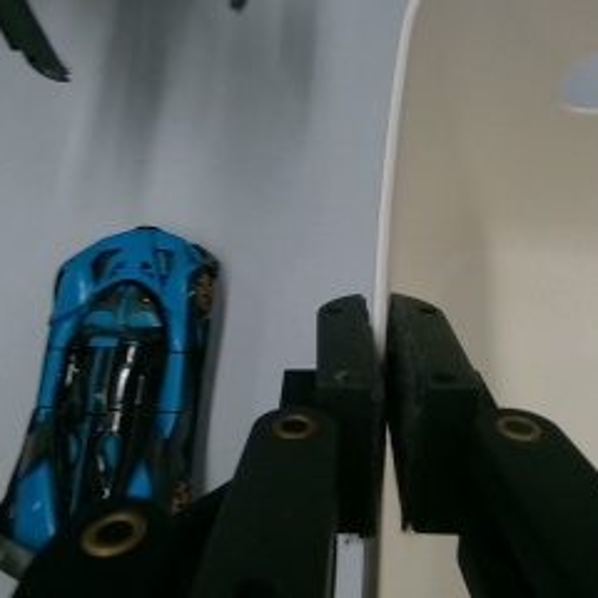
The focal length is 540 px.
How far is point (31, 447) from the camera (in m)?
0.213
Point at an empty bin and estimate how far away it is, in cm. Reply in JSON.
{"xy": [569, 250], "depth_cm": 24.0}
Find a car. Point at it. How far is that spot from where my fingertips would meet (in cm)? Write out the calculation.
Where the fingertips would meet: pixel (363, 330), depth ≈ 11.2 cm
Car: pixel (118, 374), depth ≈ 21.9 cm
Ahead = object depth - fingertip depth = 21.9 - 11.2 = 10.7 cm
Right of the fingertips ≈ -9.1 cm
Down from the fingertips ≈ 2.4 cm
Straight-line distance = sqrt(ahead^2 + right^2 + down^2) = sqrt(10.7^2 + (-9.1)^2 + 2.4^2) = 14.2 cm
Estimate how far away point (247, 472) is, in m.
0.062
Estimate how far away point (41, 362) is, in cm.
25.4
